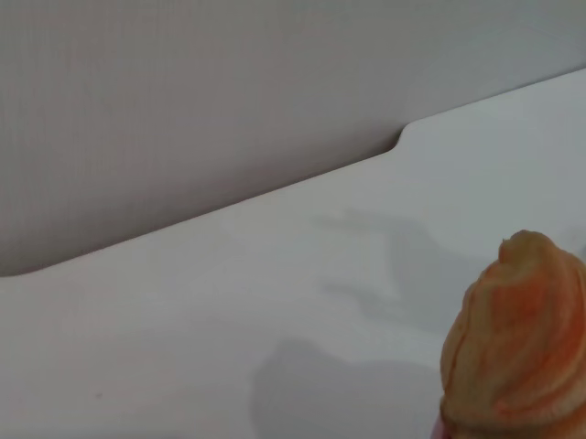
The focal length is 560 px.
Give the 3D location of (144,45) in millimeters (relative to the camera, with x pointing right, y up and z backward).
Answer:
(-75, 93, -295)

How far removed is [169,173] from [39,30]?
13.2 centimetres

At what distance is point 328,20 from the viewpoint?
36.6 centimetres

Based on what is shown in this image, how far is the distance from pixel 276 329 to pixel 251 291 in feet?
0.101

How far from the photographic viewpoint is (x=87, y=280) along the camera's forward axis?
0.325 meters

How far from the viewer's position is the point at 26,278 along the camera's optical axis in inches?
12.53

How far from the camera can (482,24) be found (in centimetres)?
48.6

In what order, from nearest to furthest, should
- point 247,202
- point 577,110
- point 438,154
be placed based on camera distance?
point 247,202 < point 438,154 < point 577,110

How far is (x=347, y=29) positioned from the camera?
15.14 inches

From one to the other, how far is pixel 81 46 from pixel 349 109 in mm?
231

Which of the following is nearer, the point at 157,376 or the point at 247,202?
the point at 157,376

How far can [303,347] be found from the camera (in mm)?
322

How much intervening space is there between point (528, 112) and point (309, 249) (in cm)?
34.0

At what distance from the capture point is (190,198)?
0.402m

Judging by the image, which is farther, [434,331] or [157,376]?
[434,331]

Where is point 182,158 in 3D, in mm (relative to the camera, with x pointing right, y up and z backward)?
(-69, 42, -370)

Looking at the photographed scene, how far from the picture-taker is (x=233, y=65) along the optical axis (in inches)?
13.50

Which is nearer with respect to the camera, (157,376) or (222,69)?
(157,376)

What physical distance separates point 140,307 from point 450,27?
332 millimetres

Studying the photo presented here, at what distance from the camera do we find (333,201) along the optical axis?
0.420 metres

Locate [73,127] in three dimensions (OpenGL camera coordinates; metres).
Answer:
(-0.115, 0.051, -0.303)

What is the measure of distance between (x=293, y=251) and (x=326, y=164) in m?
0.131

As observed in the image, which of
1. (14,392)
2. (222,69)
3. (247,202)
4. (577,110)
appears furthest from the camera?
(577,110)
